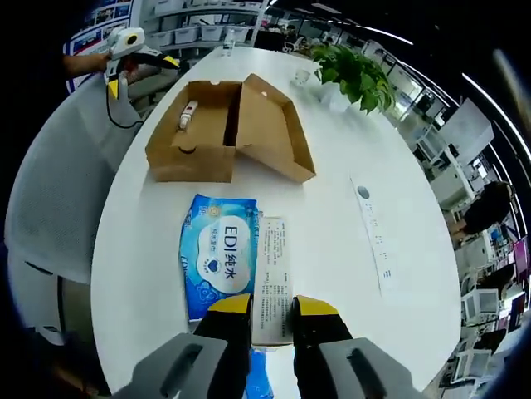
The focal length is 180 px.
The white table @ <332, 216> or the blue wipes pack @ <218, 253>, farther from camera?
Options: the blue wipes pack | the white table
the white table
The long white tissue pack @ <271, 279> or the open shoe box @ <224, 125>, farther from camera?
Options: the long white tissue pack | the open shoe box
the open shoe box
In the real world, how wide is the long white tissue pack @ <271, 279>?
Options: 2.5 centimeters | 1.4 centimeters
2.5 centimeters
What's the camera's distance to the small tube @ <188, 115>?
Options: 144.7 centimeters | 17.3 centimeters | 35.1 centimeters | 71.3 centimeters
35.1 centimeters
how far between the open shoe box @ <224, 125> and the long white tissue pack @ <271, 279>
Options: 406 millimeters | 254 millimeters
406 millimeters
